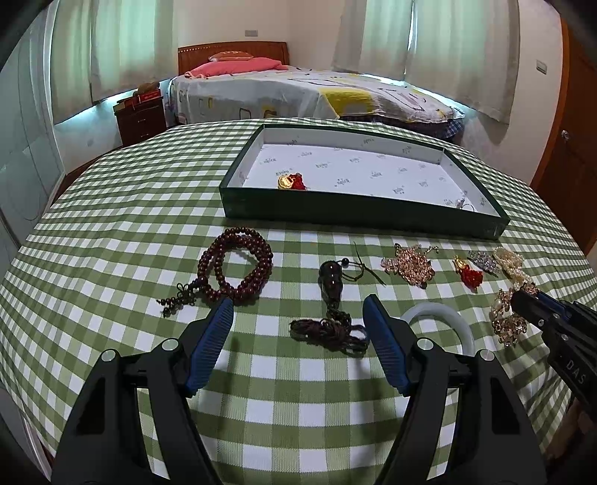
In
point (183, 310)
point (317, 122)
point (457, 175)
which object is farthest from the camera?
point (317, 122)

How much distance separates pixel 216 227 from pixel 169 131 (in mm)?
531

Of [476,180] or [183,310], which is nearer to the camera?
[183,310]

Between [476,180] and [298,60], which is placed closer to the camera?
[476,180]

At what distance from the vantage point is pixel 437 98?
4.152 feet

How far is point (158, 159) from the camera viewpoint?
1.088 ft

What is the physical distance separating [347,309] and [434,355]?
0.301 feet

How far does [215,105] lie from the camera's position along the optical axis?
97.6 centimetres

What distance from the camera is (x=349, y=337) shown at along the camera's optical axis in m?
0.134

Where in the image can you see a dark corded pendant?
(330, 287)

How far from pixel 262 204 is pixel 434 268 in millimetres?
165

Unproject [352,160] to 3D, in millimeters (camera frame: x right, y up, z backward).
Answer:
(81, 120, -324)

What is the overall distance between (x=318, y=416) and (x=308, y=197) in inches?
6.39

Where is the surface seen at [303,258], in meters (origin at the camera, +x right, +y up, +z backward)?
(0.004, -0.014, -0.184)

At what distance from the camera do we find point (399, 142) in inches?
13.51

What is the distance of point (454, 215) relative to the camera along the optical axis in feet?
0.632

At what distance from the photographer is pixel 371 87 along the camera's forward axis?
2.892 feet

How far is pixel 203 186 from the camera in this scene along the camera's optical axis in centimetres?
25.9
